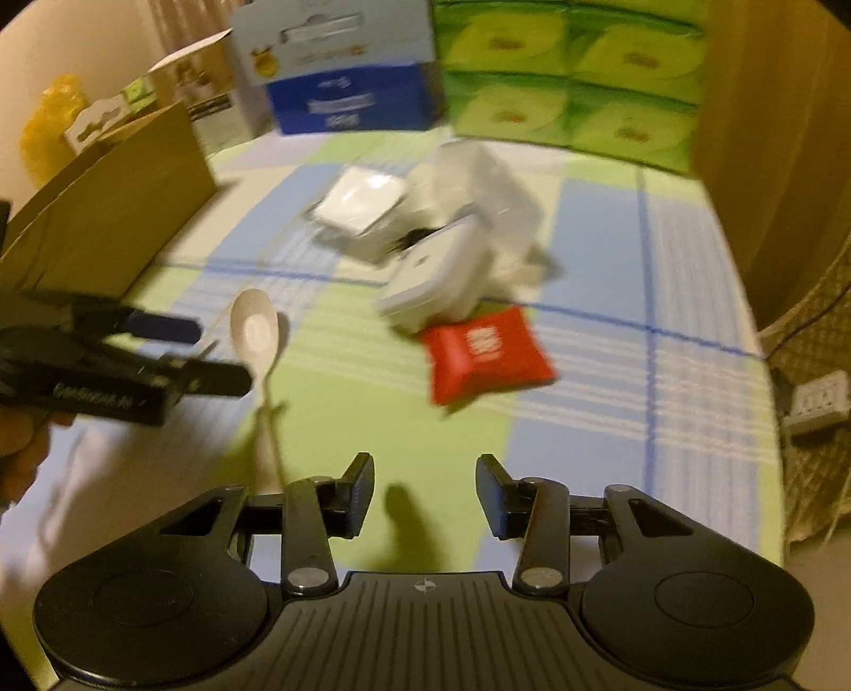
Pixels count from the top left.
Input: Estimate the width of the red packet near (489, 353): is it above 2 cm?
1. Yes
2. No
Output: 1
Input: In camera terms, the target is the red packet near (489, 353): what left/right, up/down and forward/back move should the brown cardboard box near (137, 166) make to get there?
1. 32.5 cm to the left, 19.7 cm up, 8.0 cm back
2. 32.5 cm to the right, 19.7 cm up, 8.0 cm back
3. 32.5 cm to the left, 19.7 cm down, 8.0 cm back
4. 32.5 cm to the right, 19.7 cm down, 8.0 cm back
Output: 4
